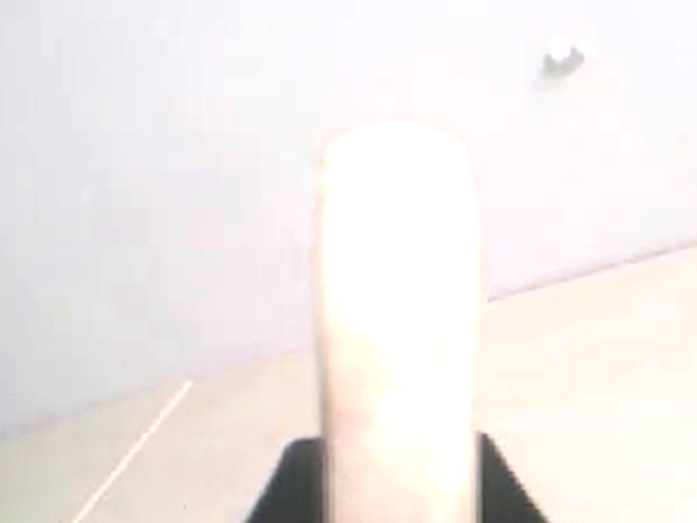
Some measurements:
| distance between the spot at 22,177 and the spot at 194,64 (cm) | 26.7 |
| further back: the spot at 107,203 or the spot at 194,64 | spot at 107,203 |
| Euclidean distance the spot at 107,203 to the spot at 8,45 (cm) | 14.1 |
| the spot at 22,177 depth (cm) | 91.6 |
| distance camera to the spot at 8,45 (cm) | 80.2 |
